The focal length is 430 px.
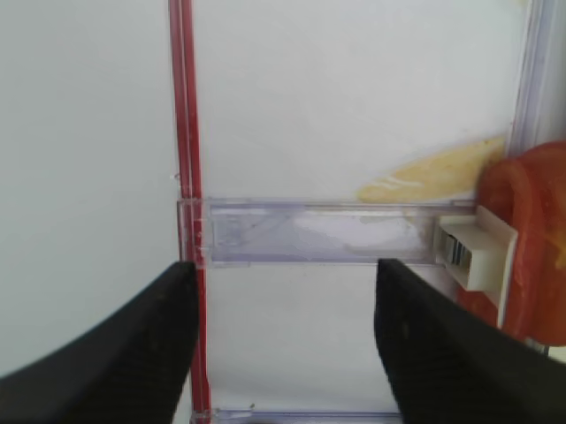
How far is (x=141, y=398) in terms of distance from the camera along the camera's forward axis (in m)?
0.076

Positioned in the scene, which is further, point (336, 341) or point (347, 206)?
point (336, 341)

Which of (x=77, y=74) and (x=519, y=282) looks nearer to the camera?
(x=519, y=282)

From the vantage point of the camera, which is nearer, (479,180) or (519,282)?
(519,282)

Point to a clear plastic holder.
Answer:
(310, 234)

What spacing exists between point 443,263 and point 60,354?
18.5 centimetres

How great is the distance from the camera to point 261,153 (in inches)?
8.61

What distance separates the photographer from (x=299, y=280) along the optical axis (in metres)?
0.239

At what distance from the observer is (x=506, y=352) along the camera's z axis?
0.072 metres

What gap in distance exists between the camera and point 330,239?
0.232m

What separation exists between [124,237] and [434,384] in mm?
191

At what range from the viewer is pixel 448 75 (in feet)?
0.678

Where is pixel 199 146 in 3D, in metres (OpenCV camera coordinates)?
(-0.043, -0.023, 0.218)

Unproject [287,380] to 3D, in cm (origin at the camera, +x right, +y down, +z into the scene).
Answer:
(0.2, 11.2, 25.9)

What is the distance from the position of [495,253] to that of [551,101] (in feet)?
0.273

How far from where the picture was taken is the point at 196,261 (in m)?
0.236

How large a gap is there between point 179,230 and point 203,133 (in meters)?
0.054

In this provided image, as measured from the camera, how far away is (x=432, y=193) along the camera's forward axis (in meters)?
0.224
